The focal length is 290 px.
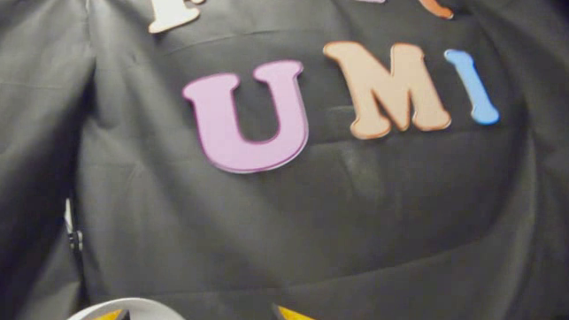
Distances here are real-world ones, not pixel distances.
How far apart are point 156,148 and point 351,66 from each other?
1.825 feet

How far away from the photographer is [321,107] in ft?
2.263

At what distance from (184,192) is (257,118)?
0.263m

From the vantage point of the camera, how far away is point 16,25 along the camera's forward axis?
1.513 feet

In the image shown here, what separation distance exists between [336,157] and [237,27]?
49.4cm

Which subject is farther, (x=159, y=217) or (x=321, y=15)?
(x=321, y=15)

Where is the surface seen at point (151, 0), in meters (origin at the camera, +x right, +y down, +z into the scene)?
(-0.386, -0.650, 0.773)

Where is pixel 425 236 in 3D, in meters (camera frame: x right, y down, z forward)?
(0.361, 0.193, 0.638)

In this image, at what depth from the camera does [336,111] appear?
0.688m

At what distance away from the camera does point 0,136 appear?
38.3 centimetres

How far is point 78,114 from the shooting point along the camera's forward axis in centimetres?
63.0

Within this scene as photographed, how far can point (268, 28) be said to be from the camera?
0.748m

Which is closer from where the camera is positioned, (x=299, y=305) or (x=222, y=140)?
(x=299, y=305)

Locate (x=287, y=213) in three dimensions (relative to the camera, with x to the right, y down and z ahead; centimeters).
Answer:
(0.8, 13.4, 63.5)

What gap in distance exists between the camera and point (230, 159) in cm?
66.2

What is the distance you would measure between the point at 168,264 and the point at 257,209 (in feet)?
0.836

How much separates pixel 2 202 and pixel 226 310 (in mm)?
561

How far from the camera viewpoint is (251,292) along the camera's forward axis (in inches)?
22.76

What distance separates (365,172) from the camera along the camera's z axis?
663mm

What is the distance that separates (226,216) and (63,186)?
16.58 inches

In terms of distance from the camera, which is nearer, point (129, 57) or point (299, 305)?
point (299, 305)
